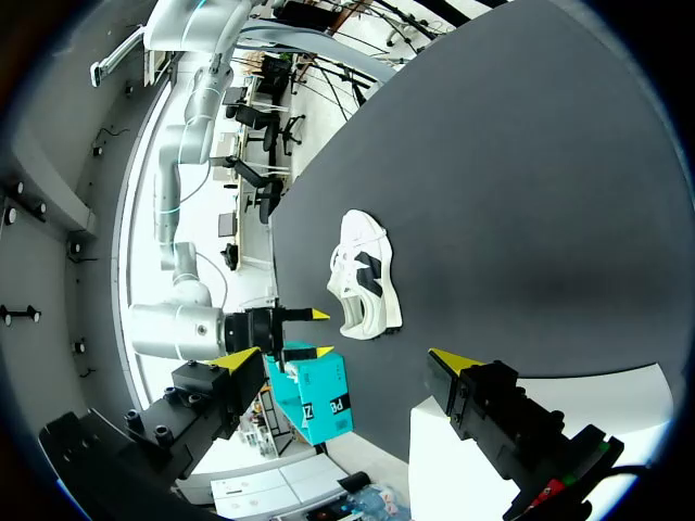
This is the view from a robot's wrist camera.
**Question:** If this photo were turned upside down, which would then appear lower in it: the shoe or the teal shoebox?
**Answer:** the shoe

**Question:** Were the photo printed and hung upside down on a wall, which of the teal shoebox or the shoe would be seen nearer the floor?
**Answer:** the shoe

